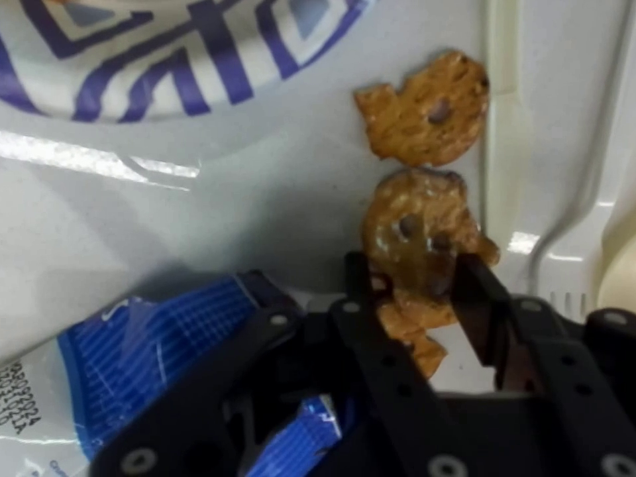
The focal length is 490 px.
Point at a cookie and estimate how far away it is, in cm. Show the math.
Pixel: (426, 121)
Edge pixels: (369, 142), (489, 89)
Apparent size = √((489 − 369)² + (142 − 89)²) = 131 px
Actual size ≈ 4.2 cm
Distance from the camera = focal length × actual size ÷ apparent size = 490 × 4.2 ÷ 131 = 15.7 cm
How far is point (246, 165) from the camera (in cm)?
15.5
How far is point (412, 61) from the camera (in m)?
0.152
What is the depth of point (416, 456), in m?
0.072
